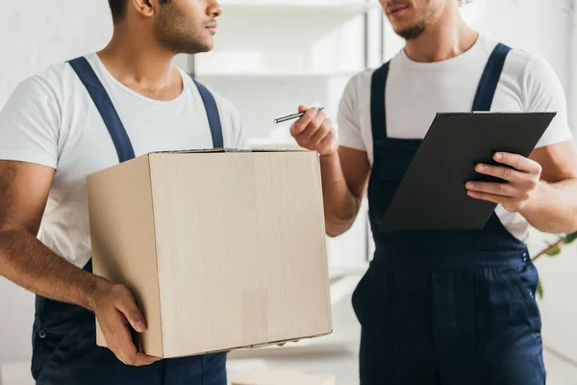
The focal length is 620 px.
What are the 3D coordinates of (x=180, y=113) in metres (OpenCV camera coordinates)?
(-0.22, -0.16, 1.27)

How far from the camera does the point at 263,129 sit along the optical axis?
3.47m

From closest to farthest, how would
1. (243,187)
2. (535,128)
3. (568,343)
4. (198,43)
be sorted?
(243,187) < (535,128) < (198,43) < (568,343)

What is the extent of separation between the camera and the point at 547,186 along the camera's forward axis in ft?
4.21

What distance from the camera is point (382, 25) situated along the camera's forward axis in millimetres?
3199

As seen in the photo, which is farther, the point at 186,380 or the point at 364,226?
the point at 364,226

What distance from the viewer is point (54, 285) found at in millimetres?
1008

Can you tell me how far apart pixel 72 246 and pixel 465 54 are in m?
0.96

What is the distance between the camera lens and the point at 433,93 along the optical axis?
1.47m

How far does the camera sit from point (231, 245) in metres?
0.86

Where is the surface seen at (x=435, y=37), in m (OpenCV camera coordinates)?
(0.35, -0.37, 1.47)

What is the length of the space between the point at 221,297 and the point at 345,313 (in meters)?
2.59

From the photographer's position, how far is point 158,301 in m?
0.81

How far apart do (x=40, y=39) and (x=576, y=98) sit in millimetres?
2672

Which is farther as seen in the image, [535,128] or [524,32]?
[524,32]

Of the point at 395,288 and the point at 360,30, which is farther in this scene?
the point at 360,30

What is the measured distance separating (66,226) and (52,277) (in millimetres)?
190

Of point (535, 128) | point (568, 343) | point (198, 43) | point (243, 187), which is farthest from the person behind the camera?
point (568, 343)

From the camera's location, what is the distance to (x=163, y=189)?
2.66 ft

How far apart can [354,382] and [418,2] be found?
190 centimetres

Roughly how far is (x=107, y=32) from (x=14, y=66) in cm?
47

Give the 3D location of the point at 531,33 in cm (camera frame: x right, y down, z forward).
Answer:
(130, -85, 334)

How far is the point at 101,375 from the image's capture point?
3.70 ft
